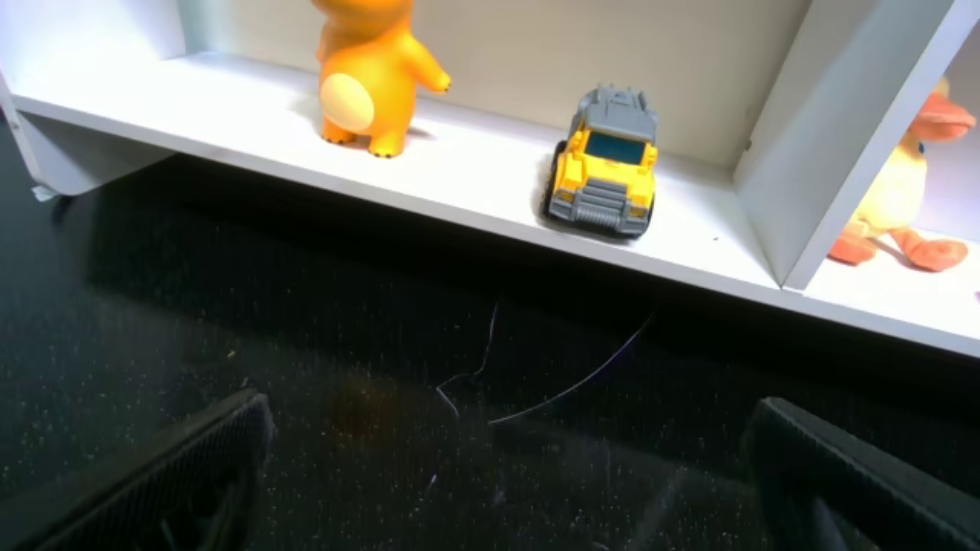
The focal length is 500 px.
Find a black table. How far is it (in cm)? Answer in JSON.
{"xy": [307, 337], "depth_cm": 32.2}
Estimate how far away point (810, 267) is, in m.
0.278
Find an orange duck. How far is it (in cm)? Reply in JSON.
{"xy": [366, 69], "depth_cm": 30.9}
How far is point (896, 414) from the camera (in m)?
0.343
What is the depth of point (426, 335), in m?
0.341
